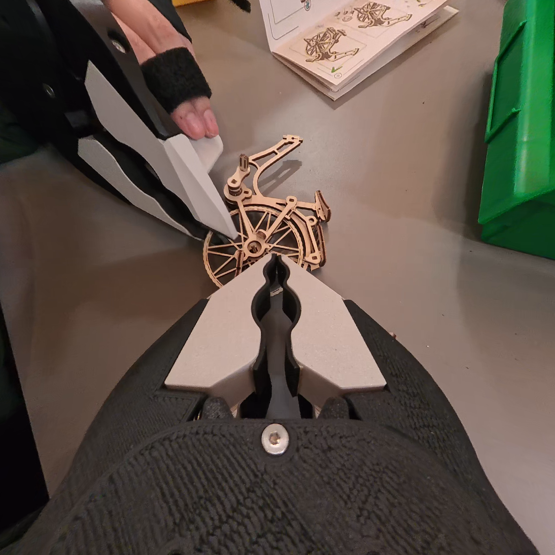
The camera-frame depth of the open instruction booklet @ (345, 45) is 20.8 cm.
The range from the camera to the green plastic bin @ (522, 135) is 12.4 cm.
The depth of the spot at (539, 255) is 15.2 cm.
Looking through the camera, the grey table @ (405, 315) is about 15.0 cm away.
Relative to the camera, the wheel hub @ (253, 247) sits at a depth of 15.2 cm.
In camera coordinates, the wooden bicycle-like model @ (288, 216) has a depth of 15.5 cm.
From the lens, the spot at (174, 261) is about 17.2 cm away.
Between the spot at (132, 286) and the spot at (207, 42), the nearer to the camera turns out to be the spot at (132, 286).
